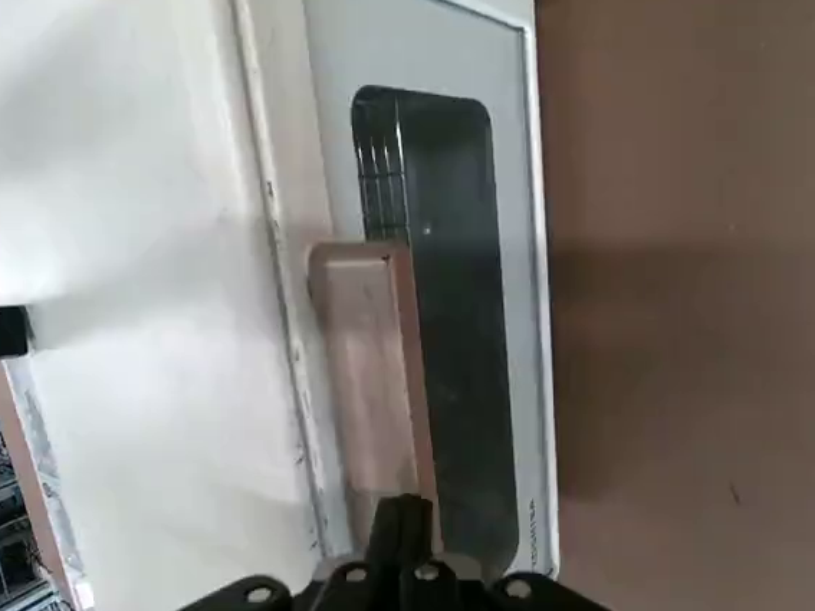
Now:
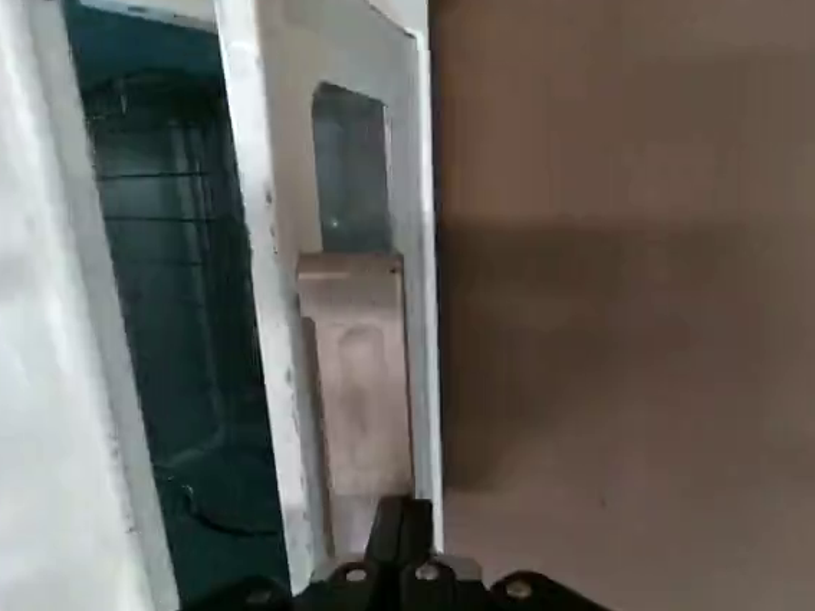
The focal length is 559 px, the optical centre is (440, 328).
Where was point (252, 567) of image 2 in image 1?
hidden
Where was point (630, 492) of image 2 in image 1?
[775, 488]
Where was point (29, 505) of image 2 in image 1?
[187, 526]
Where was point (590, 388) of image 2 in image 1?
[724, 381]
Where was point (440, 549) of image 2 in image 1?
[552, 563]
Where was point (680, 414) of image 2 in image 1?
out of view
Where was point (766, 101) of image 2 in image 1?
out of view
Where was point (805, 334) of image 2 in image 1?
out of view
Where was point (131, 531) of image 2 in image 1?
[316, 545]
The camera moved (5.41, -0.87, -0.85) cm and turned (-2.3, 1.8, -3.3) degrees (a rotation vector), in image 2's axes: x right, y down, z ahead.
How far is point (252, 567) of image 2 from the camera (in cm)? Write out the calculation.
Match in image 1: hidden, so can't triangulate
Depth by eye: about 33.4 cm
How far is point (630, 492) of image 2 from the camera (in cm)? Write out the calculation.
Match in image 1: (775, 488)
Lens distortion: small
With the camera's turn undone = (775, 488) rotated by (2.3, -1.8, 3.3) degrees = (739, 479)
Shift in x = 739 - 630 = 109 px
Pixels from centre = 739 - 440 = 299 px
Depth = (focal length * move right - pixels from centre * move ahead) / shift = (559 * 5.41 - 299 * (-0.85)) / 109 = (3024.19 - (-254.15)) / 109 = 3278.34 / 109 = 30.1 cm
